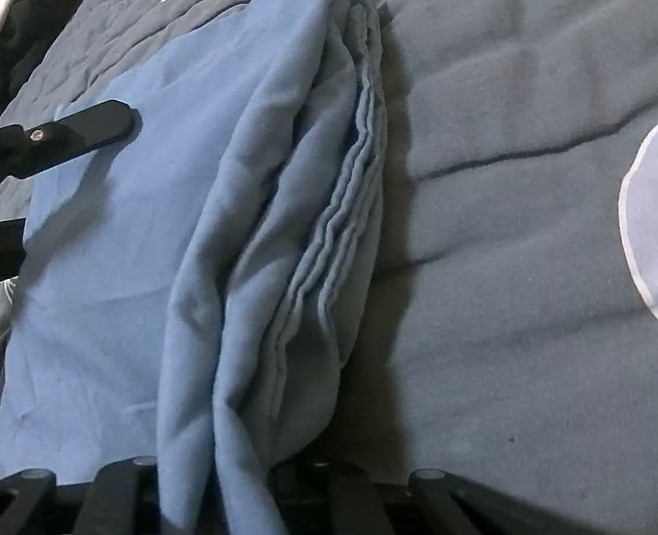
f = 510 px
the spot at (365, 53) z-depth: 16.4 cm
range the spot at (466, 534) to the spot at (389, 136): 13.0 cm
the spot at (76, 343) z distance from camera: 14.7 cm
